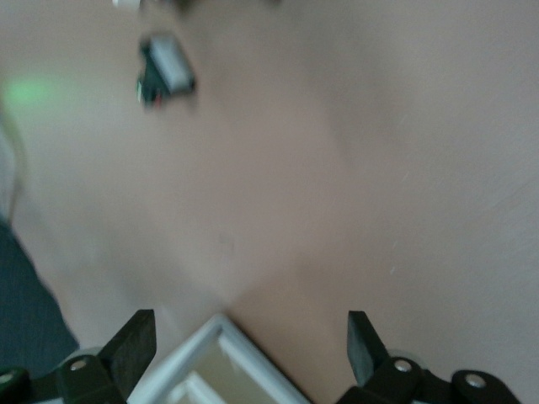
Q: Test item: indicate whether the small white-faced switch is located left or right of the gripper.
A: left
Q: What's the forward offset of the small white-faced switch from the fingertips along the tool axis (centimeters)?
A: 12.8 centimeters
Q: Seen from my wrist camera, is the small white-faced switch above or below my line, and how far (centimeters)?
A: 16.6 centimeters up
